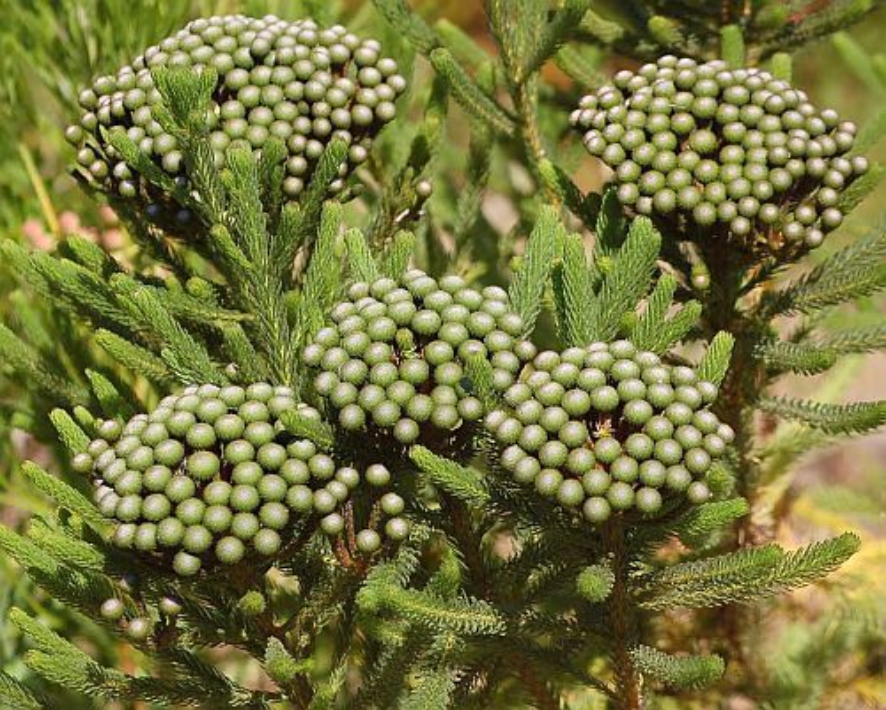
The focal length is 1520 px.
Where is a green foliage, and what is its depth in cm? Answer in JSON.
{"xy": [743, 574], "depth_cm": 47.6}
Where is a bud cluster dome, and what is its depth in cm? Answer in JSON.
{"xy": [243, 100], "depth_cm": 54.4}
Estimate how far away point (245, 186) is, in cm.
50.6
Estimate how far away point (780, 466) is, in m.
0.726
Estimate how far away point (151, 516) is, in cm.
45.7
